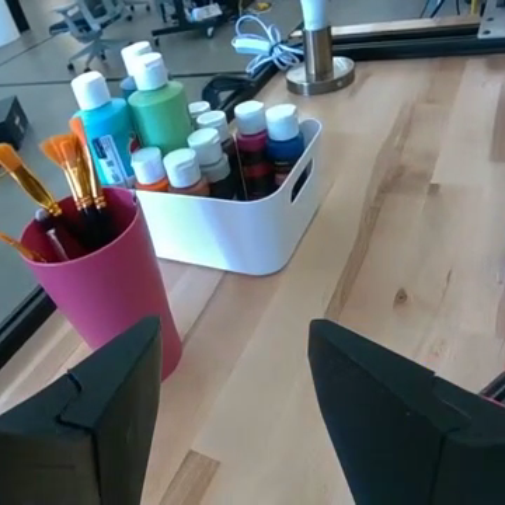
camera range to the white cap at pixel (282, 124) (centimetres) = 35.0
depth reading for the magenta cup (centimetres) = 25.8
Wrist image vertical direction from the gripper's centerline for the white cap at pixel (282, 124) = up
